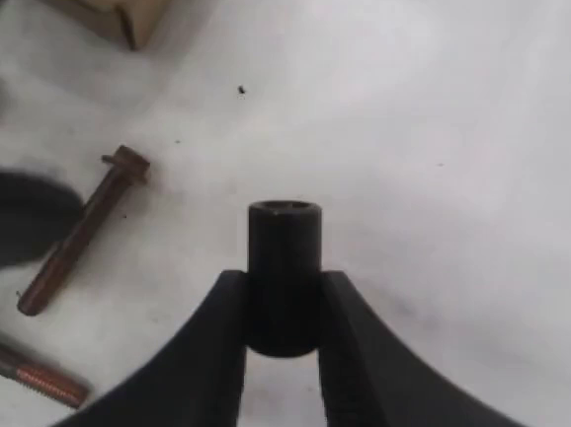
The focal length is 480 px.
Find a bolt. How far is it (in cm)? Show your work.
Position in the image: (129, 169)
Edges: (17, 303), (137, 153)
Size in pixels = √((137 - 17)² + (303 - 153)²) = 192 px
Physical size ≈ 7.6 cm
Depth = focal length × physical size / size in pixels = 480 × 7.6 / 192 = 19.0 cm
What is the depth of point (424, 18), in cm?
23.7
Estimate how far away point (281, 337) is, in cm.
10.6
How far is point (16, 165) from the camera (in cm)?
20.3
